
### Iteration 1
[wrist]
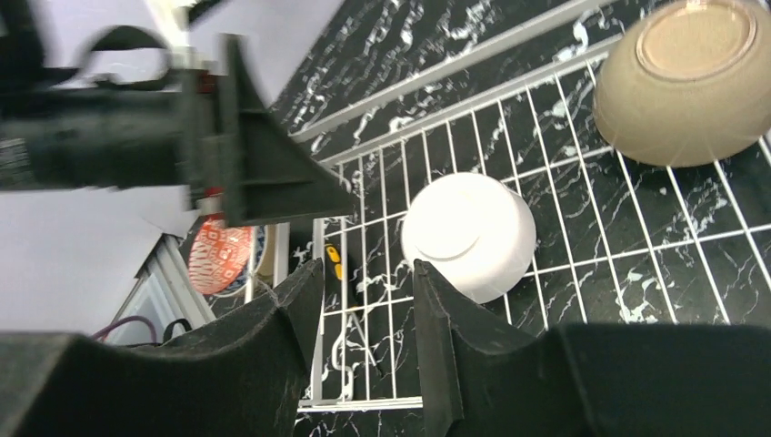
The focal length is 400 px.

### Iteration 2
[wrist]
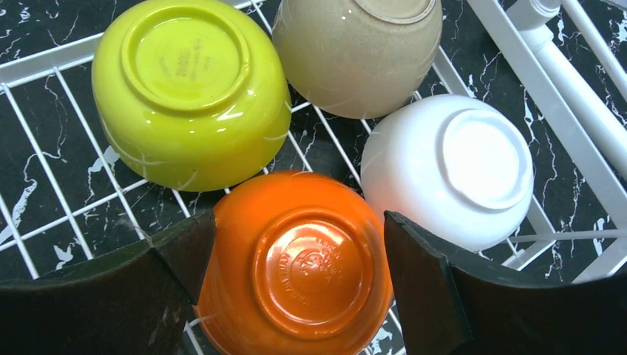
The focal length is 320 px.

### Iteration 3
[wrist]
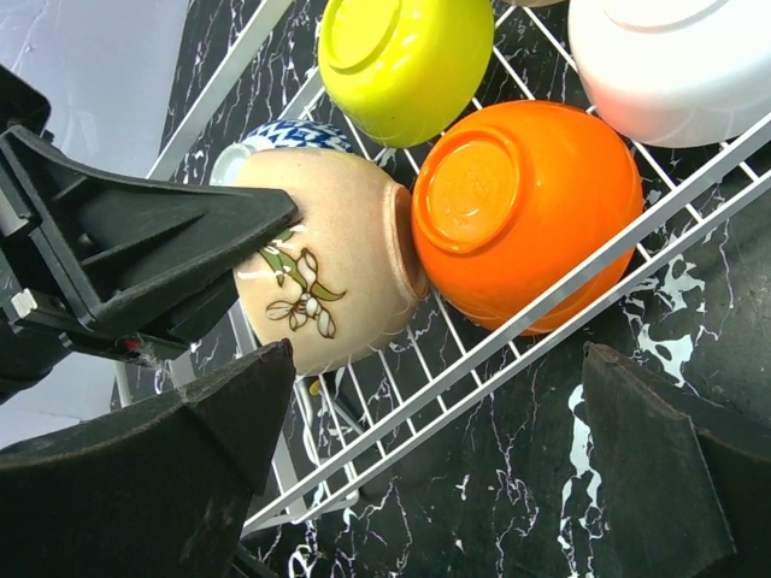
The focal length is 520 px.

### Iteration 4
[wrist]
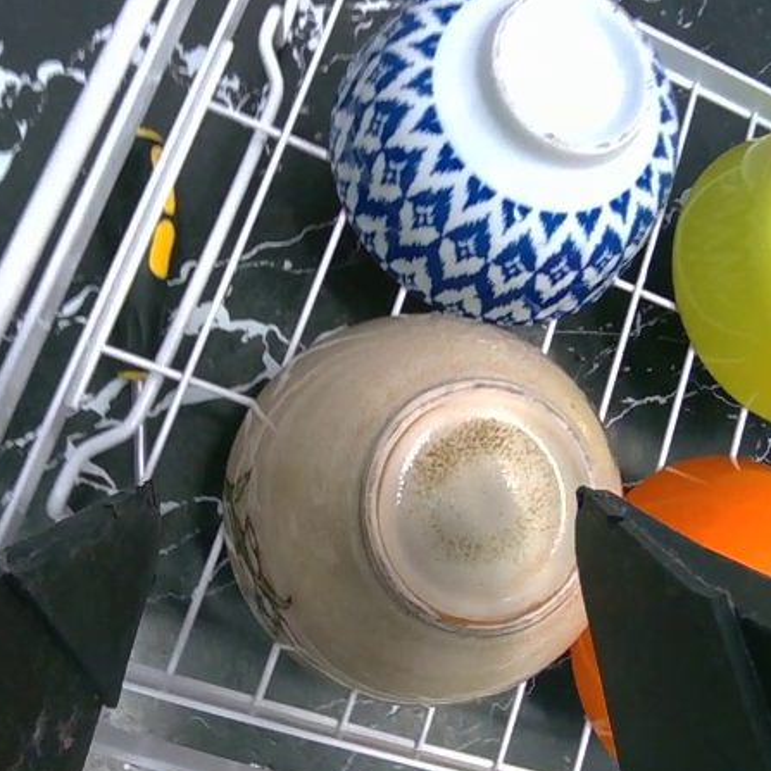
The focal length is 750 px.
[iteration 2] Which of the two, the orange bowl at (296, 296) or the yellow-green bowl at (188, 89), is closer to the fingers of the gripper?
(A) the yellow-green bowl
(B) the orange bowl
B

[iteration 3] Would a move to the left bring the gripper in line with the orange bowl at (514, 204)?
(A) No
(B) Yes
A

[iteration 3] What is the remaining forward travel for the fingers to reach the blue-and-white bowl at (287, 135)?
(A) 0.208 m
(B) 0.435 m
A

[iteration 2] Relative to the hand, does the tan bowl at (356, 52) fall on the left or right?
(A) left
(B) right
B

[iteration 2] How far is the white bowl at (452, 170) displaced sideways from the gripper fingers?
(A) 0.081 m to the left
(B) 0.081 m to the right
B

